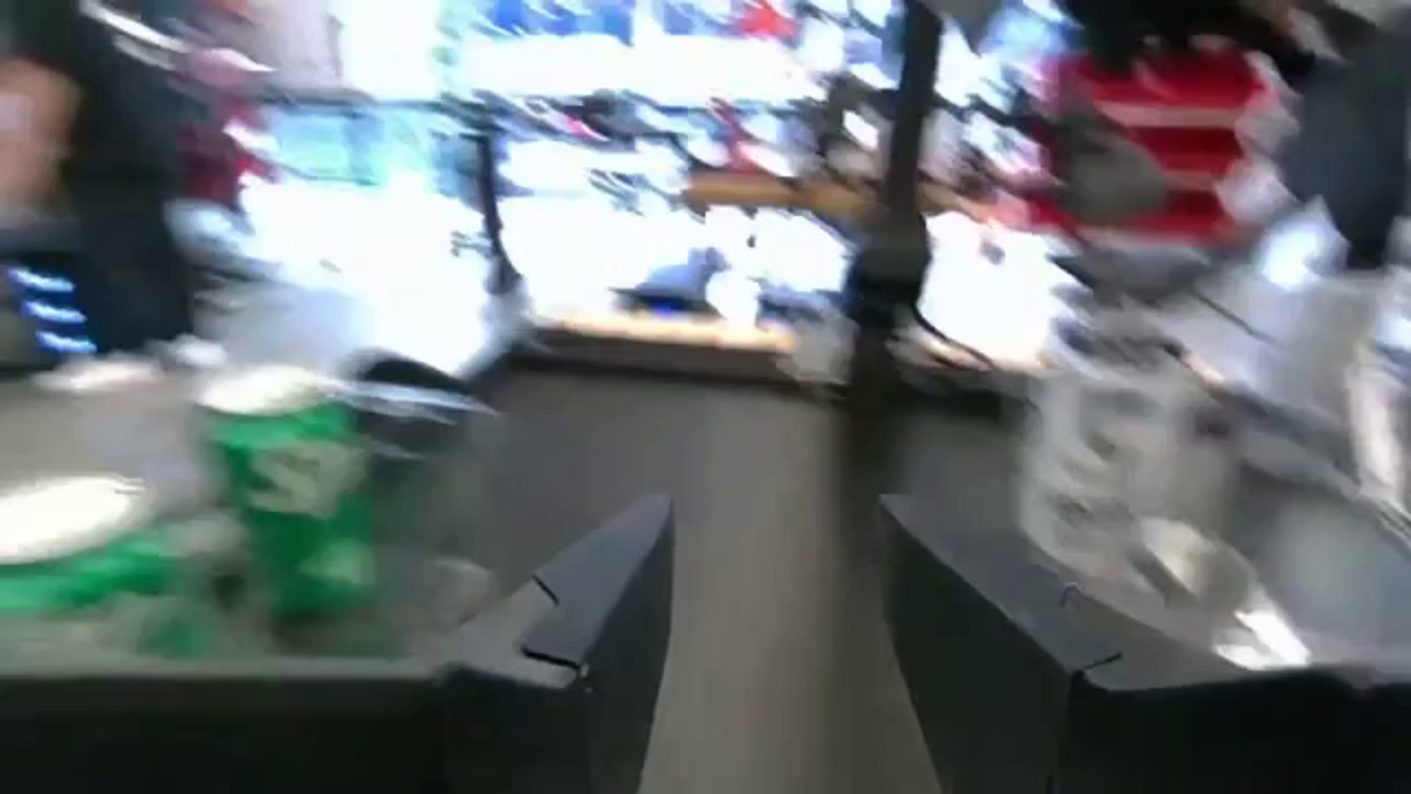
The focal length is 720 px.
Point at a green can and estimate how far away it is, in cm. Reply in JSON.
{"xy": [281, 433], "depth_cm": 34.0}
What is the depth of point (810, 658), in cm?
37.1
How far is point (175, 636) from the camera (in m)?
0.266
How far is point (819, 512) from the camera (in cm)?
49.3
